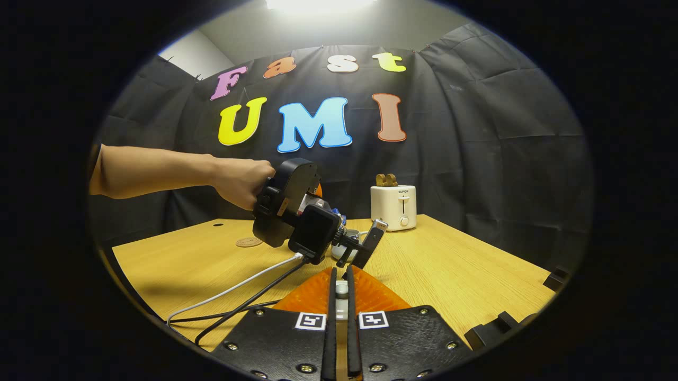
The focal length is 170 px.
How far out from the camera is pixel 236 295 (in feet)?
0.635

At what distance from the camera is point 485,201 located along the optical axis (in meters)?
0.515

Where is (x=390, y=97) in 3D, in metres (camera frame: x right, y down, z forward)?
(0.267, -0.583, 0.733)

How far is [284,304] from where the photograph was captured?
0.076m

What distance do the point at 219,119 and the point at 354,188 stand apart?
90.3 cm

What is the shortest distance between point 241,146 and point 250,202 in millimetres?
715

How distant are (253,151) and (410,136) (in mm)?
788

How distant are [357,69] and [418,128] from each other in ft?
1.775

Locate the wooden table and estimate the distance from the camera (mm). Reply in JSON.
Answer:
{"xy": [450, 264], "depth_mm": 261}

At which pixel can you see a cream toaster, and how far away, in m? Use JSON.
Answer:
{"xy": [393, 207], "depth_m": 0.525}

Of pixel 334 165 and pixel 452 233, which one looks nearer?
pixel 452 233

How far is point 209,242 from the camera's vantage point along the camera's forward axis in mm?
446

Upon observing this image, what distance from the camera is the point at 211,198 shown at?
73.7 cm

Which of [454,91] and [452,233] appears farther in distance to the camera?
[454,91]

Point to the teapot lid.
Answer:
(342, 289)

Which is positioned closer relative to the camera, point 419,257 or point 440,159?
point 419,257

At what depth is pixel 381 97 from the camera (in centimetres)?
73.2

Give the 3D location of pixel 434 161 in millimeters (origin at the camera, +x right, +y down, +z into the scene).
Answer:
(460, -185, 722)

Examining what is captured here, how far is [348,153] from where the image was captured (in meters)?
0.745

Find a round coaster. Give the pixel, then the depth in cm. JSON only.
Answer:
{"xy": [248, 241], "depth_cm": 48.0}

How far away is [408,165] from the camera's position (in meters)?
0.760
